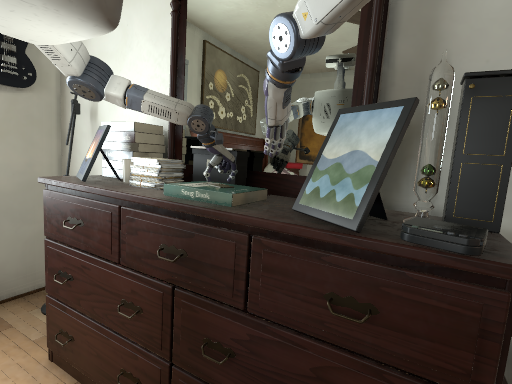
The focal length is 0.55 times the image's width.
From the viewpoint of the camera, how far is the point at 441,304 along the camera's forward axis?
1.787 feet

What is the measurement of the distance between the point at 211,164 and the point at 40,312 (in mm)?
1642

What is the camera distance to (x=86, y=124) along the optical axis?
1868 millimetres

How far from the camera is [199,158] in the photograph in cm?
121.6

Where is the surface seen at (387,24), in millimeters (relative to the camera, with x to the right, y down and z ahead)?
(431, -549, 952)

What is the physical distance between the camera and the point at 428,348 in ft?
1.841

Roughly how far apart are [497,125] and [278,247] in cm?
61.3

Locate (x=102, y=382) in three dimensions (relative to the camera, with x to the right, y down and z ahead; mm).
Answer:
(-598, 742, 1132)

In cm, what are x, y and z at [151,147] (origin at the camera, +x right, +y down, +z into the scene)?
(-50.2, -21.4, 139.6)

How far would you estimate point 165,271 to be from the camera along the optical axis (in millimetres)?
909

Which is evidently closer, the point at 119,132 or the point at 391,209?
the point at 391,209

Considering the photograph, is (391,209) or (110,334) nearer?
(391,209)

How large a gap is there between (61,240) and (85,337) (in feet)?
1.330

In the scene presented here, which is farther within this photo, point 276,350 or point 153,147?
point 153,147

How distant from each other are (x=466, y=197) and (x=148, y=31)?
1610 millimetres

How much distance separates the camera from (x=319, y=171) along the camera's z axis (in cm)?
81.5

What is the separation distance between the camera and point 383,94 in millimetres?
1002

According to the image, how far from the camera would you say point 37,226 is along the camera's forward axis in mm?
1965

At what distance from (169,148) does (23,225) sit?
4.190ft

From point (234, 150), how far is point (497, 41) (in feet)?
2.880

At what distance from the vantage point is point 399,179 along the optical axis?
998mm

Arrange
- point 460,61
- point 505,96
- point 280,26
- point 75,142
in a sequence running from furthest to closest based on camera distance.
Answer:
point 75,142 > point 460,61 > point 505,96 > point 280,26

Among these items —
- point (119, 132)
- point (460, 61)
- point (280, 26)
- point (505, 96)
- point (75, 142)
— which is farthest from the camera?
point (75, 142)
